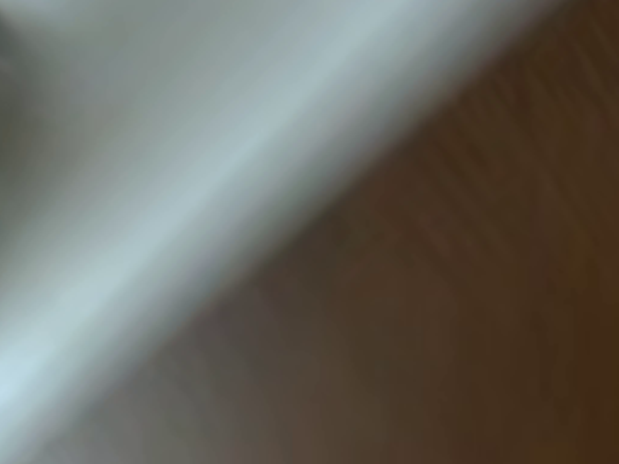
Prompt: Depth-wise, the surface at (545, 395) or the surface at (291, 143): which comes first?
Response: surface at (291, 143)

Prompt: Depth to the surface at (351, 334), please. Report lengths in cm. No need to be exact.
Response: 19

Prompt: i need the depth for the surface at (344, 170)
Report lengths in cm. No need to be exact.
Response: 18

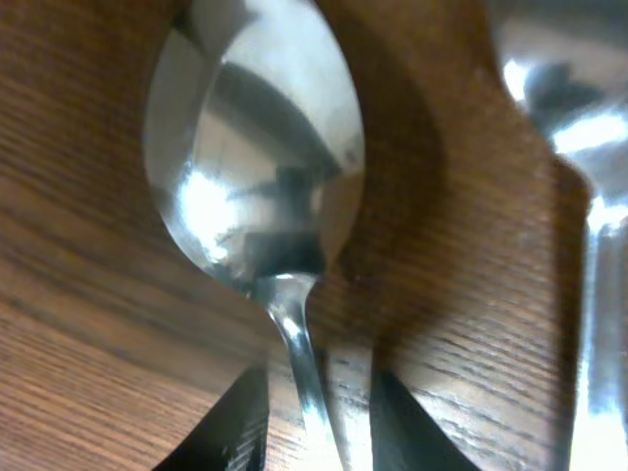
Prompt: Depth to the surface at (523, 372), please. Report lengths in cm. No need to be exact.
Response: 10

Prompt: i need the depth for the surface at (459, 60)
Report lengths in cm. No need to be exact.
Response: 8

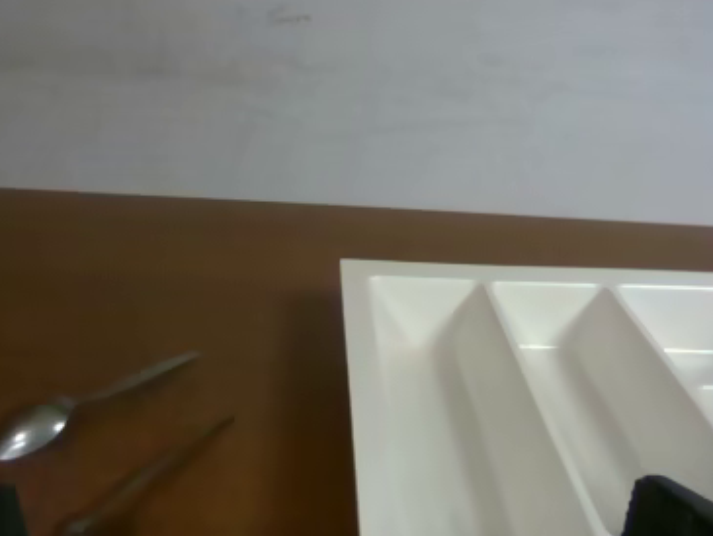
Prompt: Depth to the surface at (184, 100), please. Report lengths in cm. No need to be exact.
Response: 57

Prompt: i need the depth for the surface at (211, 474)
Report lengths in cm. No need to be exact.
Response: 32

